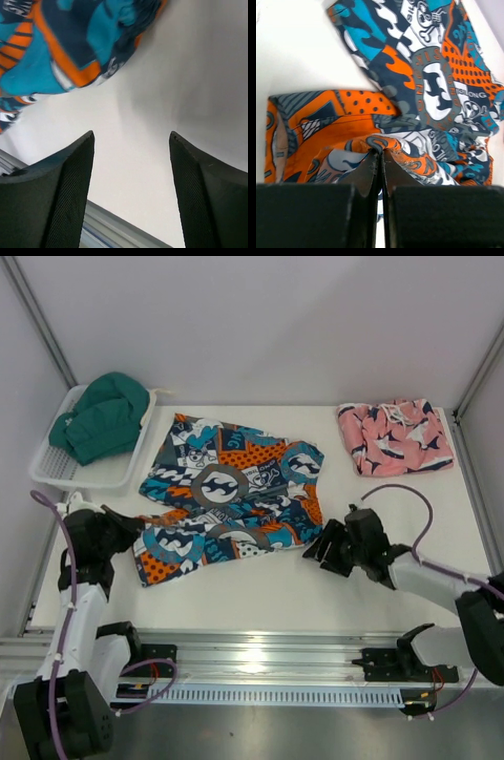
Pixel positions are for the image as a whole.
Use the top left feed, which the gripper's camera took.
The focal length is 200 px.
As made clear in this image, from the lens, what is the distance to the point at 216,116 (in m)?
0.125

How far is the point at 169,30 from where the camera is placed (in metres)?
0.128

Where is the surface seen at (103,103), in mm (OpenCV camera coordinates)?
(-20, -20, 202)

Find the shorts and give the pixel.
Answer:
(42, 51)

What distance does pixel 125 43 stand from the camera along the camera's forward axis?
0.443 feet

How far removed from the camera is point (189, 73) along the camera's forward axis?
0.128 m

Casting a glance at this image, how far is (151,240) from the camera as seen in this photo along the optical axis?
22.1 cm

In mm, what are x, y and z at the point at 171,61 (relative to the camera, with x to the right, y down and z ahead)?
(32, -42, 134)

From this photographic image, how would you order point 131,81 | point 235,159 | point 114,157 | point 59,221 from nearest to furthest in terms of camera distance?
point 59,221
point 235,159
point 131,81
point 114,157

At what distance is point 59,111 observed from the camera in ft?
0.896

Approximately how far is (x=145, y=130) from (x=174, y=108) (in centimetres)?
3.8

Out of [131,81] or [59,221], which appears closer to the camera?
[59,221]

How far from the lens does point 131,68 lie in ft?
0.535

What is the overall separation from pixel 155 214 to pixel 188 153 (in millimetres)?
118

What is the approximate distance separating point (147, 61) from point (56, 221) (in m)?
0.117

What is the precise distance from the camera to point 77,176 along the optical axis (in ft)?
0.368

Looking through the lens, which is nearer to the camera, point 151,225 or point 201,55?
point 201,55
